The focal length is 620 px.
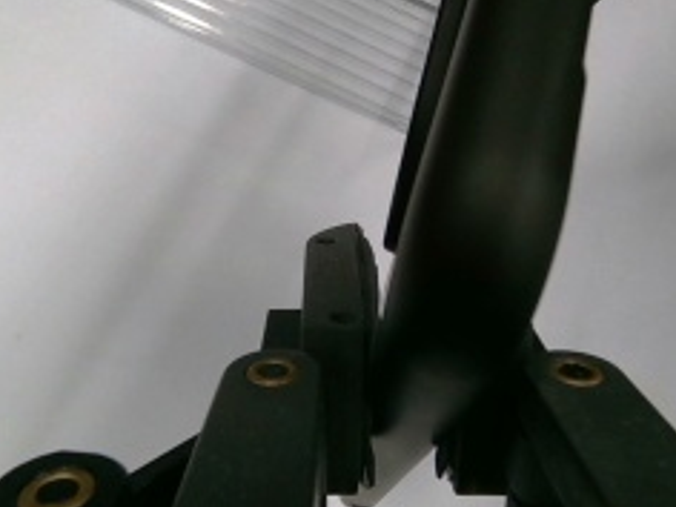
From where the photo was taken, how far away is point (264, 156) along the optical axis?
276 millimetres

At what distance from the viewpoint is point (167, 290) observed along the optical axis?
0.245 m

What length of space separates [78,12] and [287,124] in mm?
109

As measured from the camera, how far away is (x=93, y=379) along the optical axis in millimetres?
227

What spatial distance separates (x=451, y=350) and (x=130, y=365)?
19.1cm

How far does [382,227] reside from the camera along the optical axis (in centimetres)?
27.2

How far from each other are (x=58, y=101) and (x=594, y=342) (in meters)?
0.254

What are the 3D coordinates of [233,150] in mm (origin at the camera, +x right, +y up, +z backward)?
(-46, 45, -274)

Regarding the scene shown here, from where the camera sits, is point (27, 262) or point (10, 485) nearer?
point (10, 485)

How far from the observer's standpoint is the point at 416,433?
3.23 inches

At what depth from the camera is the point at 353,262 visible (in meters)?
0.107

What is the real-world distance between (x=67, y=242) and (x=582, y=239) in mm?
225

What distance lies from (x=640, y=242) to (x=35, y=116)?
0.911 feet

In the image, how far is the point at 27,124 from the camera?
0.862ft

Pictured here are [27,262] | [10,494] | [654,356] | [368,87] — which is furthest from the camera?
[368,87]

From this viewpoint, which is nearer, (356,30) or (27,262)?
(27,262)

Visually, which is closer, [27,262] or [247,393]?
[247,393]

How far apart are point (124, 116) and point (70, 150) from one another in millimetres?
27

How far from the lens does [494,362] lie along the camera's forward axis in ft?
0.217

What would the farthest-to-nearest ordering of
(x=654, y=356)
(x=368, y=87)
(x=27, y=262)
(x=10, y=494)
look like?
1. (x=368, y=87)
2. (x=654, y=356)
3. (x=27, y=262)
4. (x=10, y=494)

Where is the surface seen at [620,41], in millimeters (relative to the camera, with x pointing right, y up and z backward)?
(155, 116, -341)

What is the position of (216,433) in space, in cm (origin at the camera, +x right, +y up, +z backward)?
(-1.3, -1.9, -6.6)

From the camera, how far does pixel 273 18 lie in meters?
0.303
